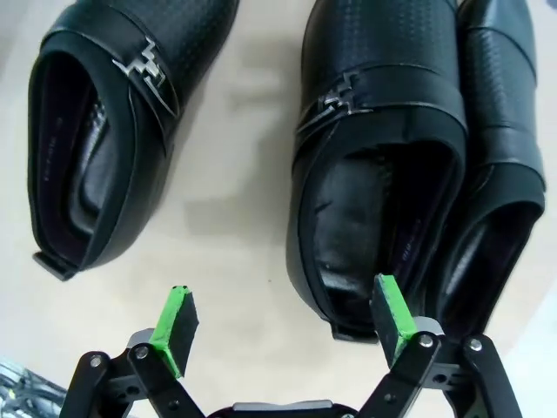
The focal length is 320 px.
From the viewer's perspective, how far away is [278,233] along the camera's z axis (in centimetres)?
23.3

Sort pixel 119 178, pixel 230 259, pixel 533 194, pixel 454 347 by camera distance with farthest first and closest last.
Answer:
pixel 230 259 > pixel 119 178 > pixel 533 194 > pixel 454 347

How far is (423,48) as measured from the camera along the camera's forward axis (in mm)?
107

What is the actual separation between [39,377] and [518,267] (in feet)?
2.148

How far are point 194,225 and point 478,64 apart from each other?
21.7 centimetres

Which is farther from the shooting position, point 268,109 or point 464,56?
point 268,109

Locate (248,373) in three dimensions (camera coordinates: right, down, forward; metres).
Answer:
(-0.021, 0.150, 0.280)

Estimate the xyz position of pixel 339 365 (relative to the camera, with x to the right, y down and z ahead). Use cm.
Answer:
(6.3, 13.4, 26.1)

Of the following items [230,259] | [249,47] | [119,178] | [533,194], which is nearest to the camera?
[533,194]

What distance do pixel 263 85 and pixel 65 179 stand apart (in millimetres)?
145

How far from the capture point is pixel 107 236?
6.21 inches

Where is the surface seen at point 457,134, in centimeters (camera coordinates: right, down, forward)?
(7.3, -3.2, 10.6)

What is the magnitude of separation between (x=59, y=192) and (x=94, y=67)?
9.0cm

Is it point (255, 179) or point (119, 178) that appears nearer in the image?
point (119, 178)

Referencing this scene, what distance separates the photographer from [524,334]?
0.742 feet

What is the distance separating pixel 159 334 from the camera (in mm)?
101

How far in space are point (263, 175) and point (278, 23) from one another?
0.108 meters

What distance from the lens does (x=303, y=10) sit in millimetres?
182

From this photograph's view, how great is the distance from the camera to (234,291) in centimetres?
25.4

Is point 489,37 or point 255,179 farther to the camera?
point 255,179

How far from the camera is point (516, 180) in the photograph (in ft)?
0.357

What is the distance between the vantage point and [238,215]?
0.234m

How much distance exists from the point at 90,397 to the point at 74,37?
15.0cm
